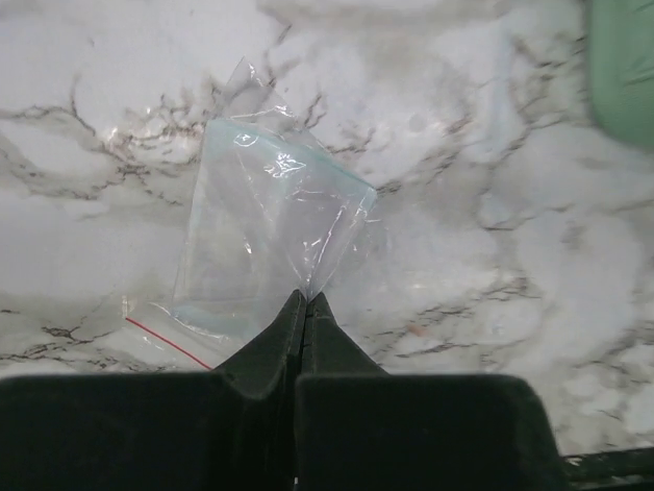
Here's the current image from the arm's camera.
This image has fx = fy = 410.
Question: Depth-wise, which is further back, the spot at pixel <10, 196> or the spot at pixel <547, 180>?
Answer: The spot at pixel <547, 180>.

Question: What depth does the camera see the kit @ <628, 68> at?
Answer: ~19.1 cm.

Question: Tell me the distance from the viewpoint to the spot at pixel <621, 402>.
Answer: ~25.5 cm.

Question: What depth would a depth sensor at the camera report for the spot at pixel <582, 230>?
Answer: ~23.3 cm.

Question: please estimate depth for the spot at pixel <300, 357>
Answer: ~8.8 cm.

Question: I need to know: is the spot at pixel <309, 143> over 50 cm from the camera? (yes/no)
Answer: No.

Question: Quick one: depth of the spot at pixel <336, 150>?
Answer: ~21.0 cm.

